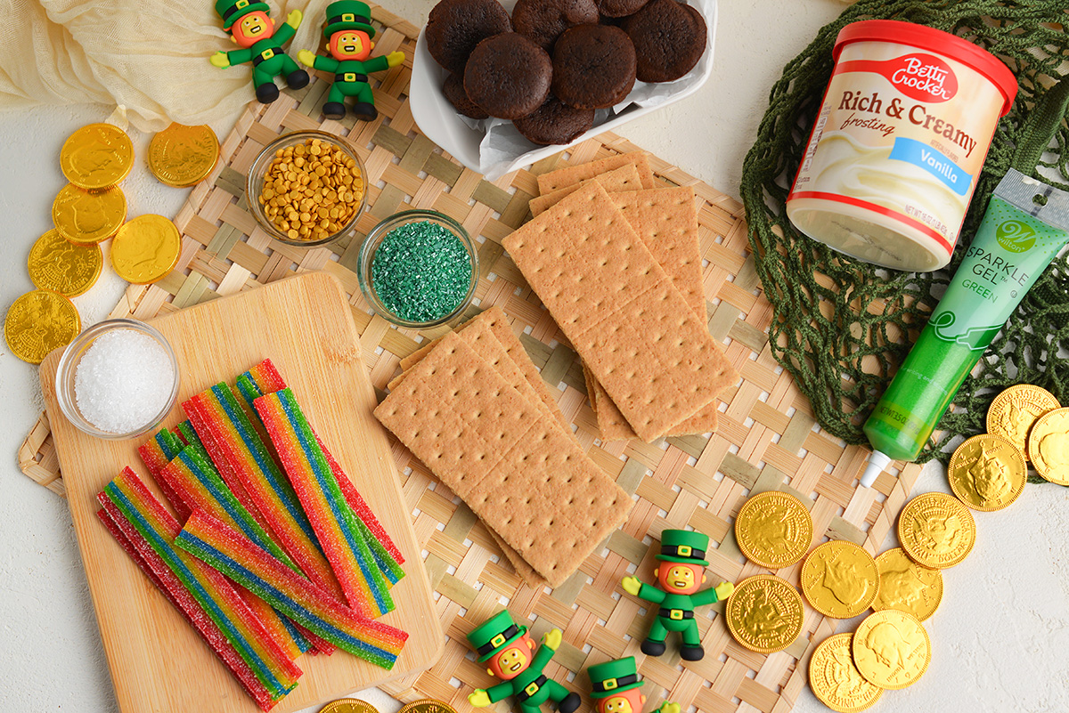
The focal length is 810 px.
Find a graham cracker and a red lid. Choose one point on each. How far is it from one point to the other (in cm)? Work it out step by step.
Graham cracker: pixel (620, 311), depth ≈ 41.9 cm
Red lid: pixel (932, 46), depth ≈ 36.4 cm
Gap in the image plane ≈ 17.6 cm
Depth gap = 41.9 - 36.4 = 5.5 cm
Total distance = √(gap in the image plane² + depth gap²) = √(17.6² + 5.5²) = 18.4 cm
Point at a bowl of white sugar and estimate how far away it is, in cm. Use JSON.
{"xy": [118, 379], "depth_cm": 39.4}
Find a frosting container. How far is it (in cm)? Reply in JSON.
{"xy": [898, 144], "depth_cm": 36.5}
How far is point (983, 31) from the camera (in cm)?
42.3
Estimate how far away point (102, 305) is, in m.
0.442
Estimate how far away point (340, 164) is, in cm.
42.6
